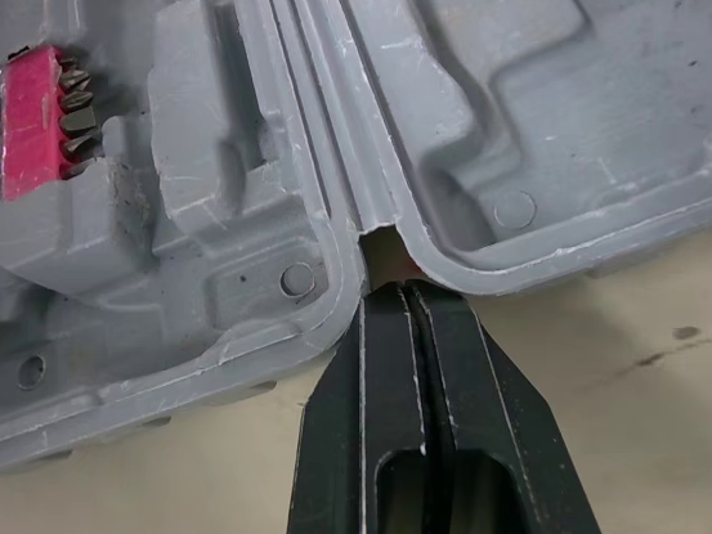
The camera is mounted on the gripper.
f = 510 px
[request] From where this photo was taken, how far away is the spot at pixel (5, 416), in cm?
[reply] Roughly 10.7cm.
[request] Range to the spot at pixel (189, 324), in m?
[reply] Roughly 0.114m.
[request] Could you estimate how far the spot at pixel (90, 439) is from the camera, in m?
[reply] Roughly 0.100m.
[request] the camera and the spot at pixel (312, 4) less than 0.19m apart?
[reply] Yes.
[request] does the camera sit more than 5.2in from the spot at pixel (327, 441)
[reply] No.
